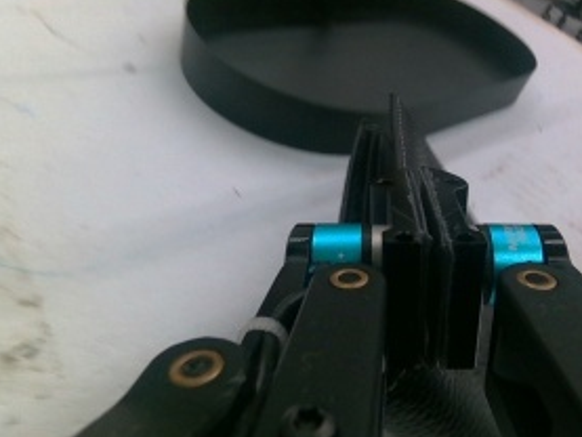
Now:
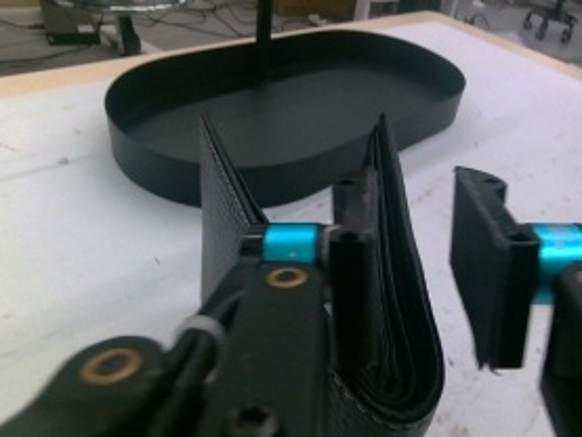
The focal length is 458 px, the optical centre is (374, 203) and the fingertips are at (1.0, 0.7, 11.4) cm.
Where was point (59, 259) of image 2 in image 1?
[135, 174]
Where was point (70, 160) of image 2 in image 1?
[136, 68]
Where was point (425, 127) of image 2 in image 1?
[491, 101]
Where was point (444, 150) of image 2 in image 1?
[510, 128]
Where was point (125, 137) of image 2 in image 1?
[205, 53]
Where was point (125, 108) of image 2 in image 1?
[201, 21]
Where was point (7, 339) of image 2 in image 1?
[88, 252]
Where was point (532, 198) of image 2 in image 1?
out of view
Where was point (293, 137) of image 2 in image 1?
[363, 87]
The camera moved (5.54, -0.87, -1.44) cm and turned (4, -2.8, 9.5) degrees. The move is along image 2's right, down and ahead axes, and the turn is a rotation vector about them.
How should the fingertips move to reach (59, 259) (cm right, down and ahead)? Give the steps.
Match in image 1: (135, 174)
Lens distortion: small
With the camera's turn undone = (135, 174) rotated by (-4, 2.8, -9.5) degrees = (164, 243)
Disparity in x = 164 - 59 = 105 px
Pixels from centre = 164 - 374 = -210 px
Depth = (focal length · move right - pixels from centre · move ahead) / disparity = (458 · 5.54 - (-210) · (-1.44)) / 105 = (2537.32 - 302.4) / 105 = 2234.92 / 105 = 21.3 cm
Right of the camera ≈ -14.8 cm
Down from the camera ≈ 2.6 cm
From the fingertips = (right, down, depth) - fingertips = (-14.8, 2.6, 21.3) - (1.0, 0.7, 11.4) = (-15.8, 1.9, 9.9) cm
Between the fingers? no
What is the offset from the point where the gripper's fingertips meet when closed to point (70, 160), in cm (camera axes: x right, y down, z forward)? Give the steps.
Match in image 1: (136, 68)
Lens distortion: small
With the camera's turn undone = (136, 68) rotated by (-4, 2.8, -9.5) degrees = (151, 142)
Disparity in x = 151 - 70 = 81 px
Pixels from centre = 151 - 374 = -223 px
Depth = (focal length · move right - pixels from centre · move ahead) / disparity = (458 · 5.54 - (-223) · (-1.44)) / 81 = (2537.32 - 321.12) / 81 = 2216.2 / 81 = 27.4 cm
Right of the camera ≈ -18.4 cm
Down from the camera ≈ -2.6 cm
From the fingertips = (right, down, depth) - fingertips = (-18.4, -2.6, 27.4) - (1.0, 0.7, 11.4) = (-19.4, -3.3, 16.0) cm
Between the fingers? no
